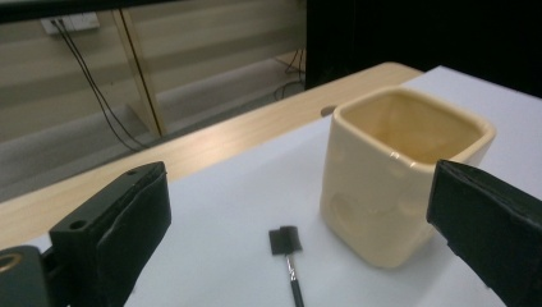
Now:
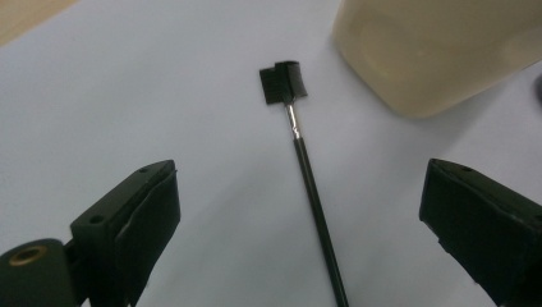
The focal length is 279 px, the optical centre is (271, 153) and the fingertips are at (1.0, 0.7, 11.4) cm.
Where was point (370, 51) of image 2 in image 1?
[341, 217]
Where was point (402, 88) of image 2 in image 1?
[366, 241]
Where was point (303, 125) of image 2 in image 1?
[299, 272]
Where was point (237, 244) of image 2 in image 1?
out of view
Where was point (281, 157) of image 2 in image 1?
[280, 296]
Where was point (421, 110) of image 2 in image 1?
[388, 259]
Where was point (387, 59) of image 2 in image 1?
[351, 221]
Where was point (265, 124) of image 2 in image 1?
[269, 269]
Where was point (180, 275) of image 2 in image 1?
out of view
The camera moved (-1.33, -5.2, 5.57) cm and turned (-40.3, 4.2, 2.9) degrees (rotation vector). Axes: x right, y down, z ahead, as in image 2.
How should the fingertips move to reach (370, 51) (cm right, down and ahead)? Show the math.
In image 1: (341, 217)
Lens distortion: small
Without the rotation = (341, 217) rotated by (40.3, -4.2, -2.9) degrees = (323, 5)
Disparity in x = 323 - 370 = -47 px
Pixels from centre = 323 - 271 = 52 px
Depth = (focal length * move right - pixels from centre * move ahead) / disparity = (279 * (-1.33) - 52 * 5.57) / (-47) = (-371.07 - 289.64) / (-47) = -660.71 / (-47) = 14.1 cm
Right of the camera = (x - centre x) * depth / focal length = (370 - 271) * 14.1 / 279 = 5.0 cm
Down from the camera = (y - centre y) * depth / focal length = (51 - 153) * 14.1 / 279 = -5.2 cm
Offset = (right, down, depth) - fingertips = (5.0, -5.2, 14.1) - (1.0, 0.7, 11.4) = (4.0, -5.9, 2.7) cm
Between the fingers? no
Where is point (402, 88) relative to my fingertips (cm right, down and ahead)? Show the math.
In image 1: (366, 241)
Lens distortion: small
Without the rotation = (366, 241) rotated by (40.3, -4.2, -2.9) degrees = (345, 31)
Disparity in x = 345 - 402 = -57 px
Pixels from centre = 345 - 271 = 74 px
Depth = (focal length * move right - pixels from centre * move ahead) / disparity = (279 * (-1.33) - 74 * 5.57) / (-57) = (-371.07 - 412.18) / (-57) = -783.25 / (-57) = 13.7 cm
Right of the camera = (x - centre x) * depth / focal length = (402 - 271) * 13.7 / 279 = 6.4 cm
Down from the camera = (y - centre y) * depth / focal length = (88 - 153) * 13.7 / 279 = -3.2 cm
Offset = (right, down, depth) - fingertips = (6.4, -3.2, 13.7) - (1.0, 0.7, 11.4) = (5.4, -3.9, 2.3) cm
Between the fingers? no
